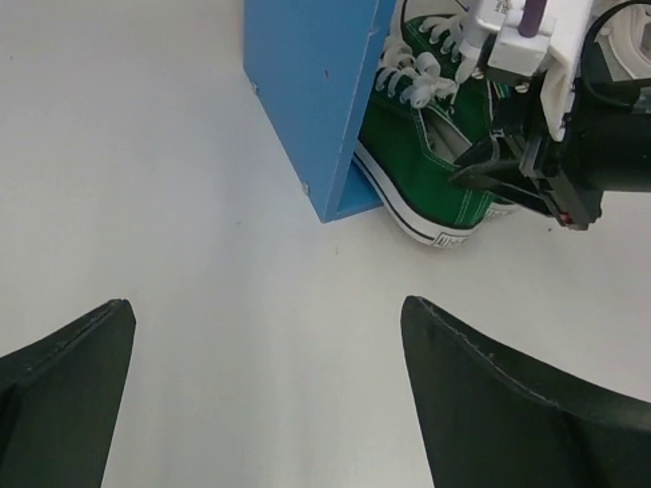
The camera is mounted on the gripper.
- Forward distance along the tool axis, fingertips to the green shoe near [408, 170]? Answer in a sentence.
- Along the gripper's pointing direction, the green shoe near [408, 170] lies ahead of the fingertips by 8.8 in.
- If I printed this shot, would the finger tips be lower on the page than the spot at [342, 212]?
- Yes.
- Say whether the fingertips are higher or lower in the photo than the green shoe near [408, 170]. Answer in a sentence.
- The fingertips are lower in the photo.
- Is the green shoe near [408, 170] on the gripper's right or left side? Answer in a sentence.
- The side of the gripper that the green shoe near [408, 170] is on is the right.
